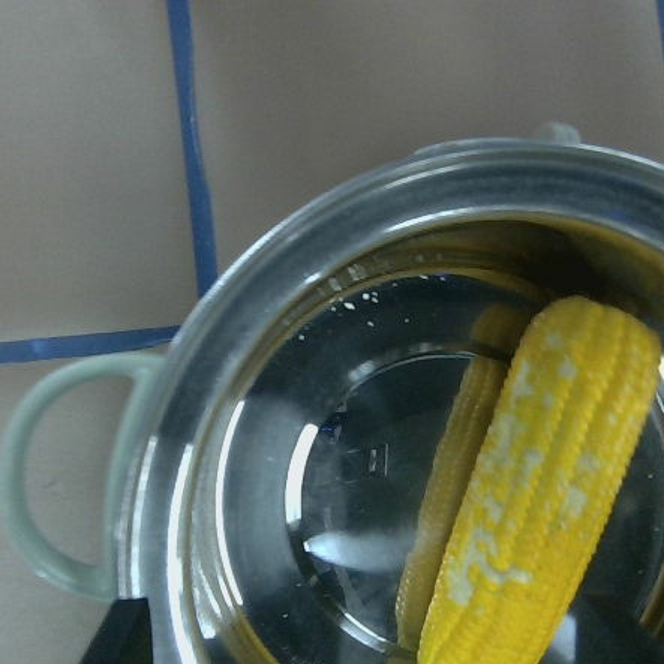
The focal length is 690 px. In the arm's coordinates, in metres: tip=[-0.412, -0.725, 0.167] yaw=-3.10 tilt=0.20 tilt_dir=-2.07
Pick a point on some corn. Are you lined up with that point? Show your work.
Corn: pixel (574, 403)
Spot straight below the gripper: (304, 516)
Error right in the image ≈ 0.089 m
Error up in the image ≈ 0.046 m
Image right, in the arm's axes = (cos(yaw), sin(yaw)) = (cos(-3.10), sin(-3.10)) = (-0.999, -0.042)
Image up, in the arm's axes = (-sin(yaw), cos(yaw)) = (0.042, -0.999)
Move = error right × image right + error up × image up = 0.089 × (-0.999, -0.042) + 0.046 × (0.042, -0.999) = (-0.087, -0.050) m
Goal = tip + move = (-0.412, -0.725) + (-0.087, -0.050) = (-0.499, -0.775) m
Distance to move = √((-0.087)² + (-0.050)²) = 0.100 m
Lined up (within 0.02 m)? 0.100 ≥ 0.02, so no
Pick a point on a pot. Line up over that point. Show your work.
Pot: pixel (275, 448)
Spot straight below the gripper: (304, 516)
Error right in the image ≈ -0.012 m
Error up in the image ≈ 0.030 m
Image right, in the arm's axes = (cos(yaw), sin(yaw)) = (cos(-3.10), sin(-3.10)) = (-0.999, -0.042)
Image up, in the arm's axes = (-sin(yaw), cos(yaw)) = (0.042, -0.999)
Move = error right × image right + error up × image up = -0.012 × (-0.999, -0.042) + 0.030 × (0.042, -0.999) = (0.013, -0.029) m
Goal = tip + move = (-0.412, -0.725) + (0.013, -0.029) = (-0.399, -0.754) m
Distance to move = √(0.013² + (-0.029)²) = 0.032 m
Lined up already (within 0.02 m)? 0.032 ≥ 0.02, so no
